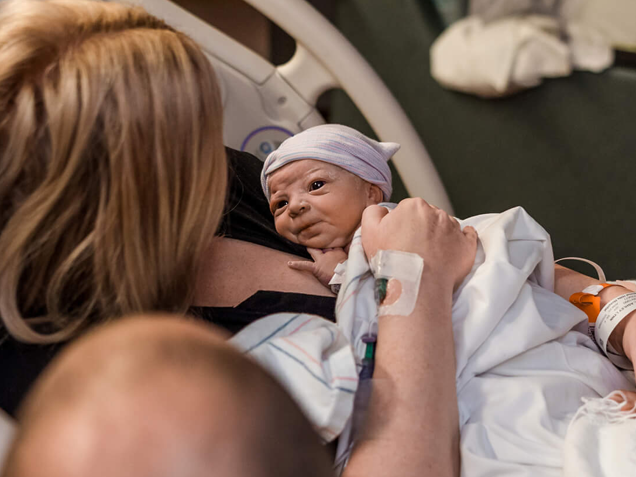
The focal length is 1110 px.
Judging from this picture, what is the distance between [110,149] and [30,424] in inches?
18.5

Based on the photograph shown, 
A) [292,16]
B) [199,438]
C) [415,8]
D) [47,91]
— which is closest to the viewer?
[199,438]

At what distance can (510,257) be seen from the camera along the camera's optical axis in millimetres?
1207

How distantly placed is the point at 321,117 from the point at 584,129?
0.98m

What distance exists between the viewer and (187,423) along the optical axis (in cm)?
52

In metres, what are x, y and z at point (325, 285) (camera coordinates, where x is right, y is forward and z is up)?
(0.01, 1.20, -0.05)

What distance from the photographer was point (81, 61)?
991mm

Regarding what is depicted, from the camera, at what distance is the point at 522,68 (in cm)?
248

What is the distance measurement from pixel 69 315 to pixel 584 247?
1.89 m

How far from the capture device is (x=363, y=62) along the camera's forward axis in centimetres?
178

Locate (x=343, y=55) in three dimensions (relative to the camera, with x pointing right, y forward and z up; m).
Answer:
(0.04, 1.75, 0.29)

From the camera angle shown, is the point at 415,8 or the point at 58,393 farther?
the point at 415,8

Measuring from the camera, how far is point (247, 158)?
1.45m

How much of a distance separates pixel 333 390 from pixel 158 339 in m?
0.42

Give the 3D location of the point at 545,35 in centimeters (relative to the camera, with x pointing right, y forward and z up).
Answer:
(53, 255, 47)

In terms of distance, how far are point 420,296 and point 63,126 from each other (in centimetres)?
36

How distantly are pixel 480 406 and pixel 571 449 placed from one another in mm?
122

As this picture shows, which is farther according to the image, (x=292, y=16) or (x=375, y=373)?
(x=292, y=16)

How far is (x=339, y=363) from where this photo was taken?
0.97 metres

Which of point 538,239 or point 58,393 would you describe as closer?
point 58,393

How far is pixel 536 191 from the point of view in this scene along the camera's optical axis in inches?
104

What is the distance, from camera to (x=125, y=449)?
51 cm

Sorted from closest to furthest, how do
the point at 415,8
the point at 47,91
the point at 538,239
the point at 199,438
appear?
the point at 199,438 < the point at 47,91 < the point at 538,239 < the point at 415,8
